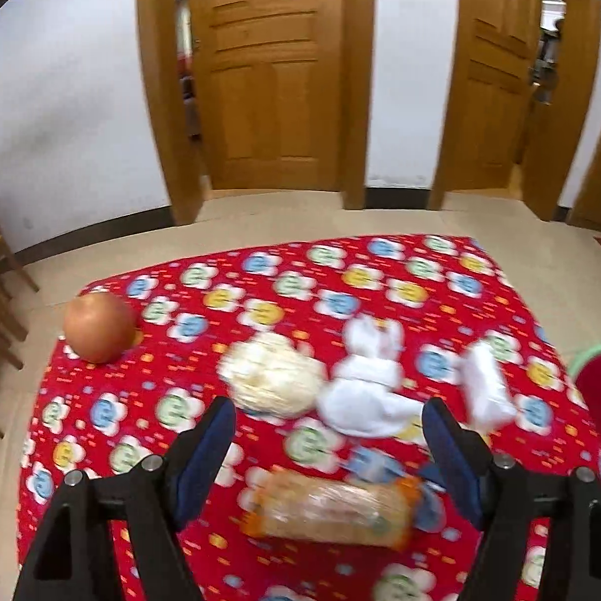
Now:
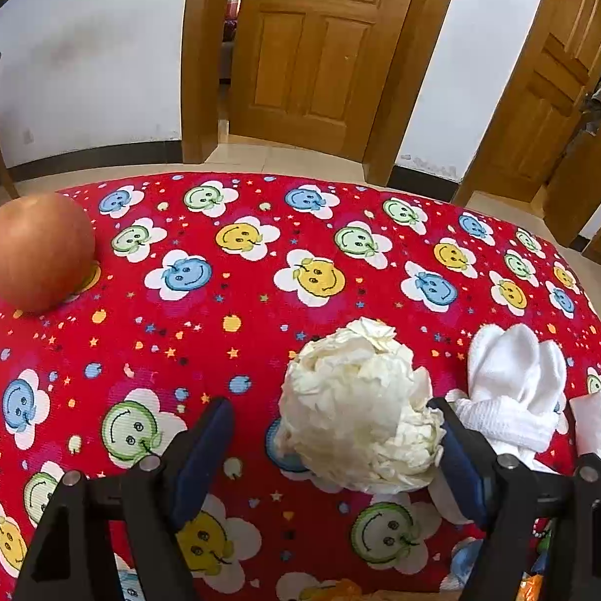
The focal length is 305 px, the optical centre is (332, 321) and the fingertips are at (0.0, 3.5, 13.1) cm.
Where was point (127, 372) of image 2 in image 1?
[167, 382]
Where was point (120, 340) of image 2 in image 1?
[160, 367]
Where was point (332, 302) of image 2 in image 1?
[272, 326]
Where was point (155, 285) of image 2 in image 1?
[175, 335]
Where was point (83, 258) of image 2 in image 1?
[128, 327]
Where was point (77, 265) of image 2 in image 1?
[126, 332]
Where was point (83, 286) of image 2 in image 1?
[132, 343]
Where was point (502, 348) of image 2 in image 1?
[356, 330]
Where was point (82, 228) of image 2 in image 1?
[124, 309]
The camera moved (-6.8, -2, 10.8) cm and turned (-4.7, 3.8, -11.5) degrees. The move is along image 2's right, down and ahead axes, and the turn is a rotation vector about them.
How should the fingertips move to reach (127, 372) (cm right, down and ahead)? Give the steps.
Match in image 1: (167, 382)
Lens distortion: large, but it has little effect on this depth
Without the rotation = (167, 382) rotated by (4.7, -3.8, 11.5) degrees = (135, 321)
Shift in y = 321 − 372 = -51 px
Pixels from centre = 321 − 321 = 0 px
Depth = (focal length × move down − pixels from centre × move ahead) / shift = (305 × (-2) − 0 × 10.8) / (-51) = (-610 − 0) / (-51) = -610 / (-51) = 12.0 cm
Right of the camera ≈ -9.7 cm
Down from the camera ≈ 2.4 cm
Offset = (right, down, depth) − fingertips = (-9.7, 2.4, 12.0) − (0.0, 3.5, 13.1) = (-9.7, -1.1, -1.1) cm
If I closed now, would that point be between the fingertips? no
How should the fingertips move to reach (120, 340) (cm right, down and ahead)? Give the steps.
Match in image 1: (160, 367)
Lens distortion: large, but it has little effect on this depth
Without the rotation = (160, 367) rotated by (4.7, -3.8, 11.5) degrees = (130, 305)
Shift in y = 305 − 340 = -35 px
Pixels from centre = 305 − 321 = -16 px
Depth = (focal length × move down − pixels from centre × move ahead) / shift = (305 × (-2) − (-16) × 10.8) / (-35) = (-610 − (-172.8)) / (-35) = -437.2 / (-35) = 12.5 cm
Right of the camera ≈ -10.6 cm
Down from the camera ≈ 1.0 cm
Offset = (right, down, depth) − fingertips = (-10.6, 1.0, 12.5) − (0.0, 3.5, 13.1) = (-10.6, -2.5, -0.6) cm
If I closed now, would that point be between the fingertips? no
